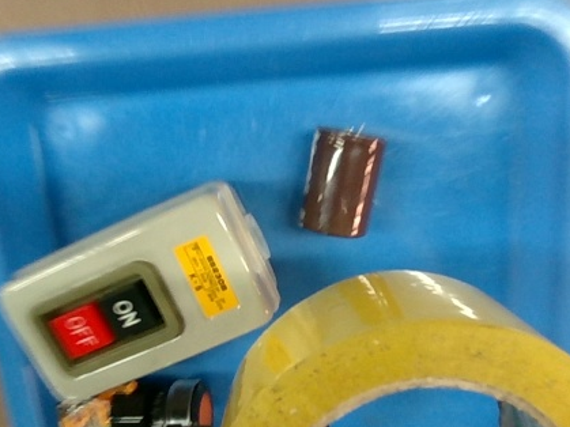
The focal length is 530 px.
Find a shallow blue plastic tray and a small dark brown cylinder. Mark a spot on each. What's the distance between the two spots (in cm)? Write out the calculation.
Shallow blue plastic tray: at (478, 87), depth ≈ 22.5 cm
Small dark brown cylinder: at (339, 184), depth ≈ 21.5 cm
Gap in the image plane ≈ 7.5 cm
Depth gap = 22.5 − 21.5 = 1.0 cm
Distance = √(gap in the image plane² + depth gap²) = √(7.5² + 1.0²) = 7.6 cm
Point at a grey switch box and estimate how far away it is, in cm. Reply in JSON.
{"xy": [139, 298], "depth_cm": 20.0}
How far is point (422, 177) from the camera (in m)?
0.237
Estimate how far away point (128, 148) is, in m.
0.238
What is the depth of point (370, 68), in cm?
22.2
